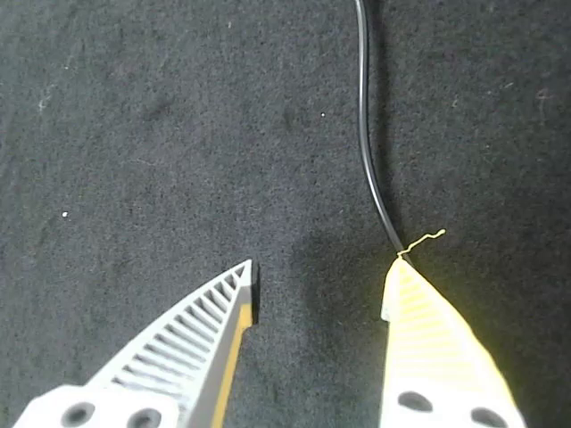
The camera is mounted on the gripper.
(1) Looking at this photo, would you say pixel <124, 370> is nearer to the camera than pixel <358, 375>? Yes or no?
Solution: yes
(2) Pixel <285, 160> or pixel <481, 258>, which one's closer?
Solution: pixel <481, 258>
(3) Work out how far pixel <293, 182> is from the camera's viewpoint. No need to be exact.
Solution: 6 inches
(4) Work out which of pixel <436, 13> and pixel <182, 36> is closer to the camera.
Solution: pixel <436, 13>
(5) Based on this photo, what's the distance between pixel <358, 375> and pixel <436, 13>? No need to be exact.
Solution: 5 inches
